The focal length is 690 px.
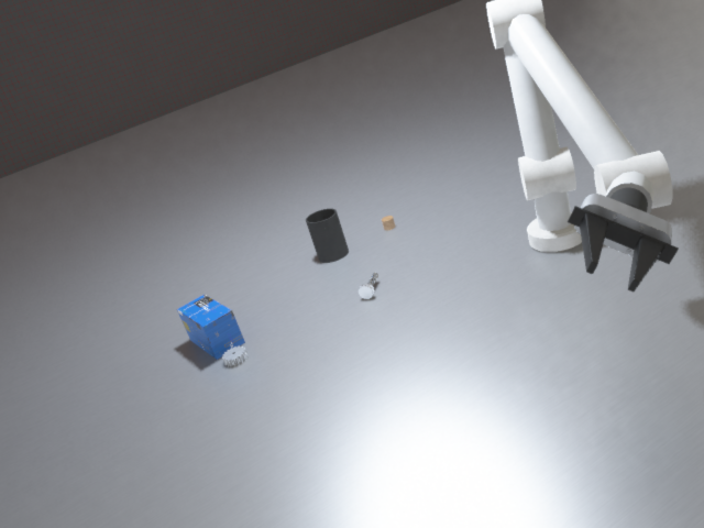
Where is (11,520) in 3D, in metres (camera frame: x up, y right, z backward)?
(-0.375, -0.497, -1.007)

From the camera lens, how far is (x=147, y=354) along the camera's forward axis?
4.433 feet

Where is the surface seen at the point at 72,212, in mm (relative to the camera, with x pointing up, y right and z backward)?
(185, -1012, -2496)

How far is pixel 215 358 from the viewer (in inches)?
49.68

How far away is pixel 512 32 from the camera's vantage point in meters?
1.170

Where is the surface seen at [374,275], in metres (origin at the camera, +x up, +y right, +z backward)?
(-0.022, 0.043, -1.338)

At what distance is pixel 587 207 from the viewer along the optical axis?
0.860 meters

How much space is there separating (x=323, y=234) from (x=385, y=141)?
81.1 centimetres

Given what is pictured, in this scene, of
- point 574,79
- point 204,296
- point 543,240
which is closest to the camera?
point 574,79

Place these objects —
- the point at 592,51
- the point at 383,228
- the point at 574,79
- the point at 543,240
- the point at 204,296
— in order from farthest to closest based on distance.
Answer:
the point at 592,51 → the point at 383,228 → the point at 204,296 → the point at 543,240 → the point at 574,79

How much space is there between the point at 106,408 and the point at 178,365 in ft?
0.475

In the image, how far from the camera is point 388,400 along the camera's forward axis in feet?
3.317

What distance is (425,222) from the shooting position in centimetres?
154.2

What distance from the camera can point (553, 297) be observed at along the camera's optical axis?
3.713 feet

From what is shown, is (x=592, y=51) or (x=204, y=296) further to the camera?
(x=592, y=51)

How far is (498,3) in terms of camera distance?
3.881ft

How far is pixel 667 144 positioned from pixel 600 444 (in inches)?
37.94

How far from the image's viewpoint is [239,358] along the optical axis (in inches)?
47.99

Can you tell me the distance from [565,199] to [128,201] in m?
1.654

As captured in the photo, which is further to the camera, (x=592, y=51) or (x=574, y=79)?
(x=592, y=51)

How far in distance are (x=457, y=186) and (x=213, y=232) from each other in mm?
667

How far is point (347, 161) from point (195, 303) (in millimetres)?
927

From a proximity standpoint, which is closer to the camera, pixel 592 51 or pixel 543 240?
pixel 543 240
